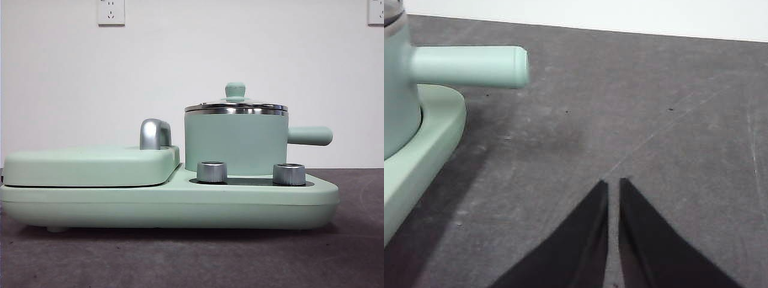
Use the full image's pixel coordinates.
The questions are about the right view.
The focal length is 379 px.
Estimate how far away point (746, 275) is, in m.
0.265
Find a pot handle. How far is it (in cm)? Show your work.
Location: (471, 65)
Endpoints: (410, 67), (528, 67)
Apparent size = 528 − 410 = 118 px
Real size ≈ 7.8 cm
Depth = focal length × real size / apparent size = 379 × 7.8 / 118 = 25.1 cm
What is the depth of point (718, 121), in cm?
45.0
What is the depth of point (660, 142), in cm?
40.2
